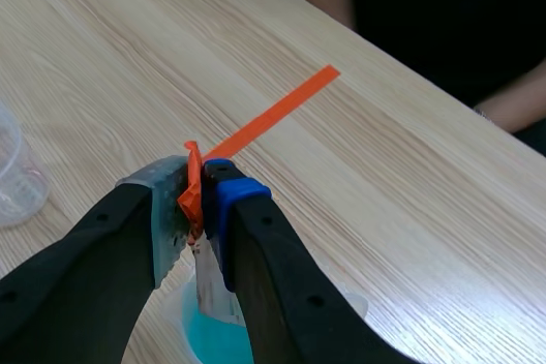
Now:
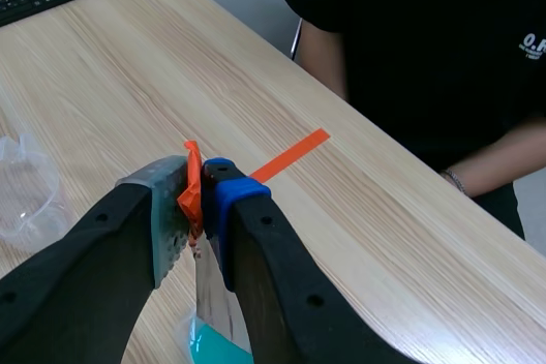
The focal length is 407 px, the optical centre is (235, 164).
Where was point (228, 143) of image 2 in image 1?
[223, 88]
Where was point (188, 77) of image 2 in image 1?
[174, 18]
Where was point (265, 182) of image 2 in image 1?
[268, 130]
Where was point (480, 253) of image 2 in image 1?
[525, 196]
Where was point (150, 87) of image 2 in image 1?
[131, 33]
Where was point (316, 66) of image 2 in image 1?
[321, 1]
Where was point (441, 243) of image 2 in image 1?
[477, 187]
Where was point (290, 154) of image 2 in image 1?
[295, 96]
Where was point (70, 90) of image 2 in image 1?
[41, 43]
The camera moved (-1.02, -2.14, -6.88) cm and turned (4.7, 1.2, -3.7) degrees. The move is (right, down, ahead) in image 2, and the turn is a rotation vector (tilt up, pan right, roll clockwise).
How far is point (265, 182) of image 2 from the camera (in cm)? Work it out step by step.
In image 1: (268, 130)
Lens distortion: small
Without the rotation = (268, 130) rotated by (-4.7, -1.2, 3.7) degrees = (260, 165)
Disparity in y = 165 - 182 = -17 px
Pixels from centre = 165 - 164 = 1 px
Depth = (focal length × move down - pixels from centre × move ahead) / disparity = (407 × (-2.14) - 1 × (-6.88)) / (-17) = (-870.98 - (-6.88)) / (-17) = -864.1 / (-17) = 50.8 cm
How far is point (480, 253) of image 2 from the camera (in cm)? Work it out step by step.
In image 1: (525, 196)
Lens distortion: small
Without the rotation = (525, 196) rotated by (-4.7, -1.2, 3.7) degrees = (512, 248)
Disparity in x = 512 - 480 = 32 px
Pixels from centre = 512 - 235 = 277 px
Depth = (focal length × move right - pixels from centre × move ahead) / disparity = (407 × (-1.02) - 277 × (-6.88)) / 32 = (-415.14 - (-1905.76)) / 32 = 1490.62 / 32 = 46.6 cm
